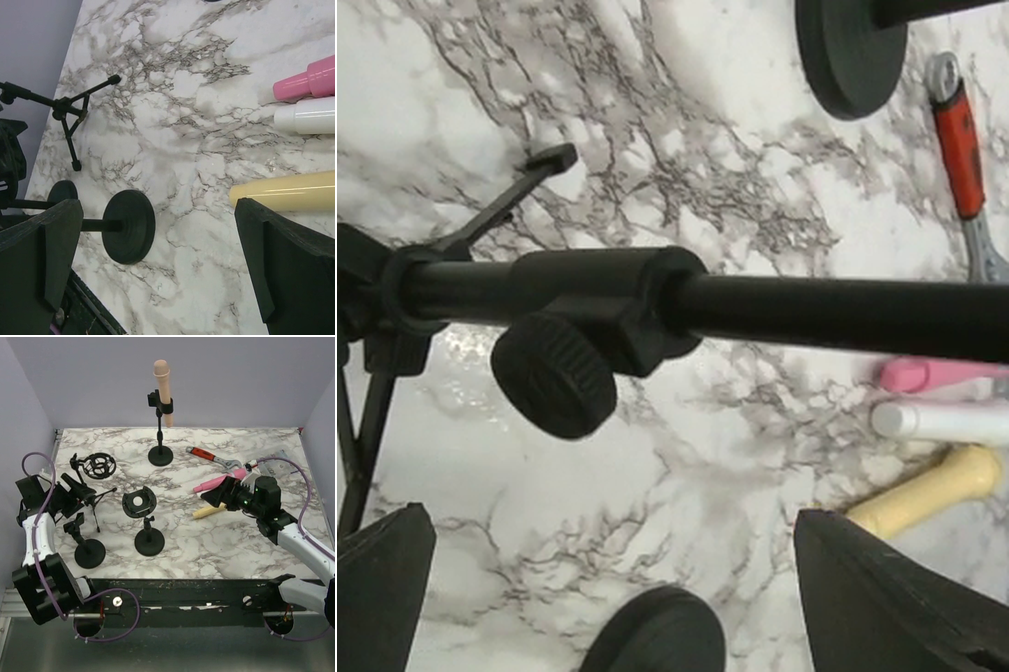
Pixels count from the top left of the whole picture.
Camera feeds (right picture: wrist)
How far does the hand have to reach forward to get level with the small tripod stand at [351, 308]? Tell me briefly.
Approximately 6.1cm.
Estimate how far the small tripod stand at [351, 308] sits to the left or right of the gripper tips. Tell me briefly.
Best guess: 7.0cm to the left.
